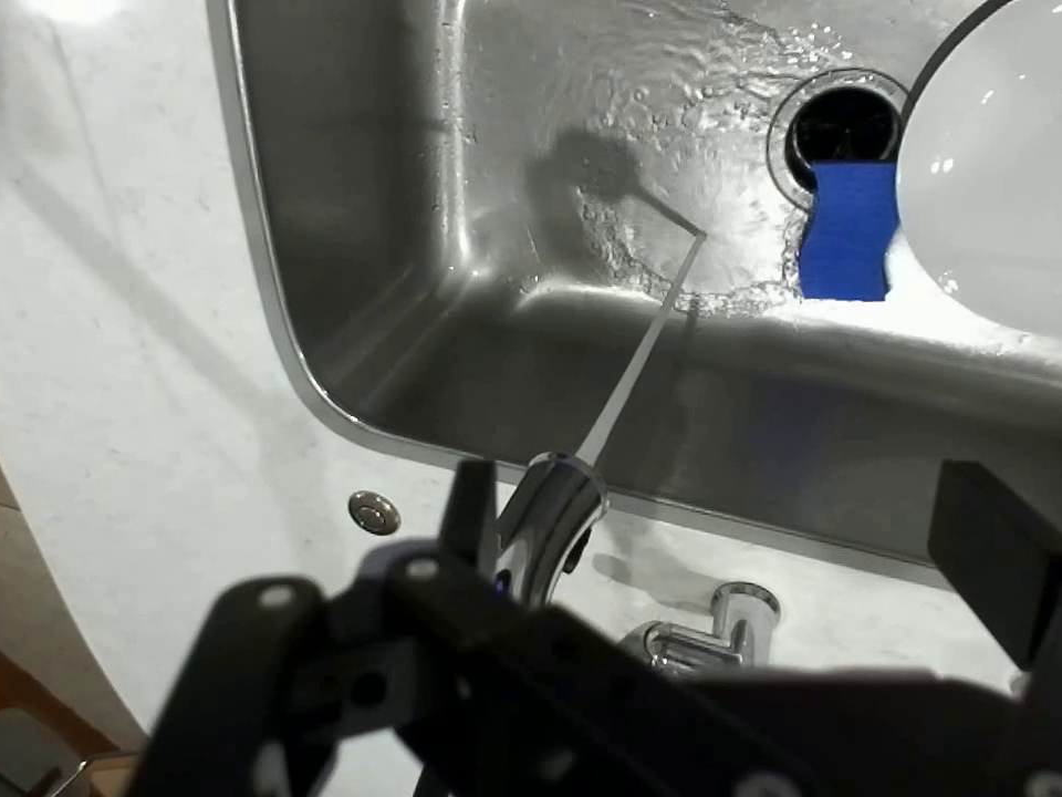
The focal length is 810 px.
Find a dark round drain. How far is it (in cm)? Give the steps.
Pixel: (846, 123)
Edges: (824, 92), (851, 160)
Span in pixels = √((851 - 824)² + (160 - 92)²) = 73 px
Actual span ≈ 5.8 cm
Depth = focal length × actual span / span in pixels = 810 × 5.8 / 73 = 64.4 cm
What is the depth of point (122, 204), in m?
0.58
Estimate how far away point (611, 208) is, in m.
0.73
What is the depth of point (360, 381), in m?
0.67
